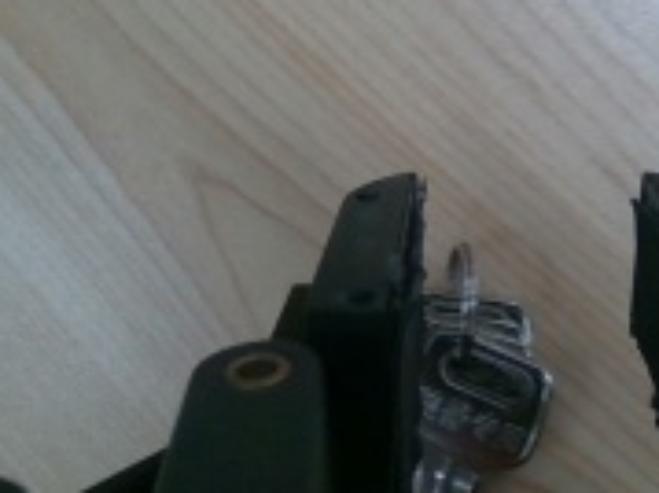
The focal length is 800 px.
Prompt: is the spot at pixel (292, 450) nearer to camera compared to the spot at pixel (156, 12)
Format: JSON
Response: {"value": true}

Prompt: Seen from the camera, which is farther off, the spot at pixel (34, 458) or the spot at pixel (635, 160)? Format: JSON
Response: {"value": "spot at pixel (34, 458)"}

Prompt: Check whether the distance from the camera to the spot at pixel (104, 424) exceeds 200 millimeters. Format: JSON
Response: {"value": false}

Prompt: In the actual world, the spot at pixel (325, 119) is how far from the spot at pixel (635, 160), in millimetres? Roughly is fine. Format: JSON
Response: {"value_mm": 57}

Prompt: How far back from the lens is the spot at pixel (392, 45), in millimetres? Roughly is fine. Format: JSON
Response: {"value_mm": 147}

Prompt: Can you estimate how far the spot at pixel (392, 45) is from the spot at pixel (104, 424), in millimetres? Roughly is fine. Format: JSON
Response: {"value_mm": 92}

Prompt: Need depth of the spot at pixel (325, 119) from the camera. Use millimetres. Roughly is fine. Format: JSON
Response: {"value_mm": 151}

